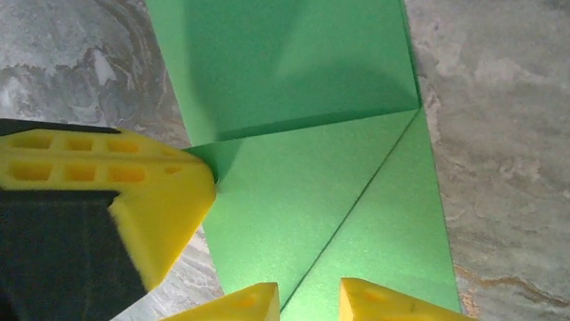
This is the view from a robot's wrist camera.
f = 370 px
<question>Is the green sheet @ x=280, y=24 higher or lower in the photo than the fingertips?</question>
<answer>The green sheet @ x=280, y=24 is higher in the photo.</answer>
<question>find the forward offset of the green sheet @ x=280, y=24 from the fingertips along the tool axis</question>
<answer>41 mm ahead.</answer>
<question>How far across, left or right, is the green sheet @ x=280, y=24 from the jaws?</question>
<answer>Looks like 8 mm to the left.</answer>
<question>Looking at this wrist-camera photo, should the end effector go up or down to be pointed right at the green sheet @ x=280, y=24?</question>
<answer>Go up to aim at the green sheet @ x=280, y=24.</answer>
